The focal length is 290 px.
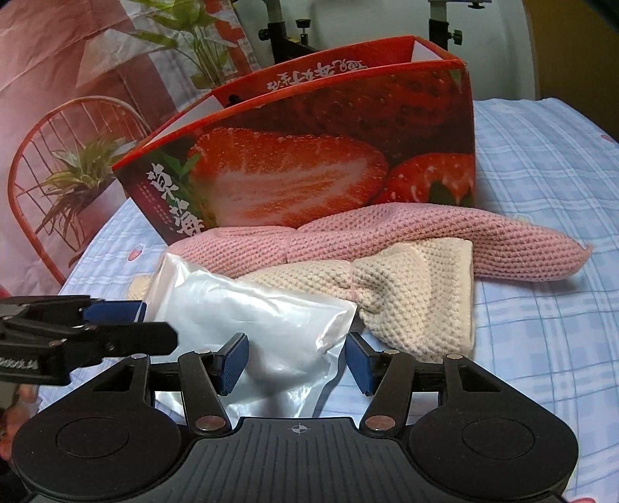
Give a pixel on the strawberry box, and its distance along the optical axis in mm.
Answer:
(310,170), 186 mm

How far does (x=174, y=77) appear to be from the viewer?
2.043ft

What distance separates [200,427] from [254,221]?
19.8cm

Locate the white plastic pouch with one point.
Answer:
(248, 313)

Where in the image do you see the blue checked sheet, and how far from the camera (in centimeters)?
(542,310), 12.5 centimeters

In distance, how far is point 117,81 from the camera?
496 millimetres

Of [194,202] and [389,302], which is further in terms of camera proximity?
[194,202]

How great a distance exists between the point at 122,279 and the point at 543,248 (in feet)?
1.396

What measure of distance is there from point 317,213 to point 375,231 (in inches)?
2.25

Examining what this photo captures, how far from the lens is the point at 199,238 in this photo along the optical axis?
24.0 centimetres

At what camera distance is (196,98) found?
0.703m

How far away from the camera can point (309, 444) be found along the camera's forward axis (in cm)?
5.0

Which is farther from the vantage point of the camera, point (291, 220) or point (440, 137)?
point (291, 220)

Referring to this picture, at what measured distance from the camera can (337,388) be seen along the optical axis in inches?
5.38

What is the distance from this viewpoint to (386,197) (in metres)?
0.186

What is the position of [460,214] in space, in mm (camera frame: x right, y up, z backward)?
(93, 32, -144)

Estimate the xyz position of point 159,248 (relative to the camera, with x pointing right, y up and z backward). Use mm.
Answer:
(-176, 29, -342)

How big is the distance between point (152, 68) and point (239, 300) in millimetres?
778

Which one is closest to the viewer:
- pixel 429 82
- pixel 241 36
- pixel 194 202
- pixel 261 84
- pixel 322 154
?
pixel 429 82

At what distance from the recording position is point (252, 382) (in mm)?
137
